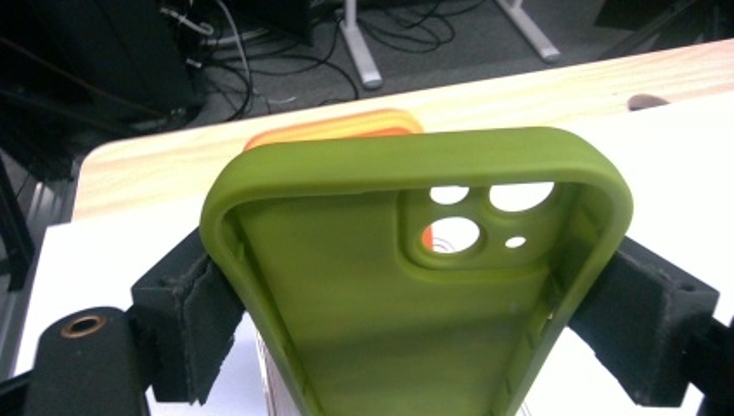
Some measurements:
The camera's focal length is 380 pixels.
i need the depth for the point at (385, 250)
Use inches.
3.1 inches.
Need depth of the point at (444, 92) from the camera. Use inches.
The point at (444, 92) sits about 15.5 inches away.
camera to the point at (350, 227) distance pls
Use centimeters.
7.4 centimeters, roughly.
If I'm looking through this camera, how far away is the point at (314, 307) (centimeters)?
Maybe 8.8 centimeters.
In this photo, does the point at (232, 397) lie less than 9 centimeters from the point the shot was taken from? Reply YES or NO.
NO
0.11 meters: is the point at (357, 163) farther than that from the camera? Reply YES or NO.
NO
